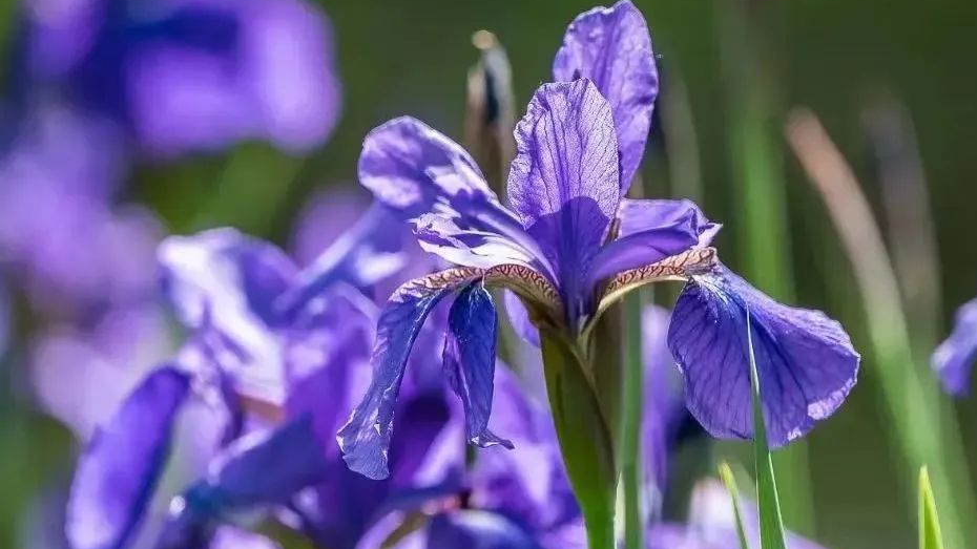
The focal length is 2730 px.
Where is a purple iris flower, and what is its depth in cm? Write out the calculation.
Location: (580, 253)
Edge pixels: (362, 163), (857, 371)
Apparent size = sqrt((857 - 362)^2 + (371 - 163)^2) = 537 px
Actual size: about 8.0 cm
Depth = focal length * actual size / apparent size = 2730 * 8.0 / 537 = 40.7 cm
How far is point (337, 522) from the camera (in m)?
0.46
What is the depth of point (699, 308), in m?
0.41
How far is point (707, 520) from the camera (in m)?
0.49
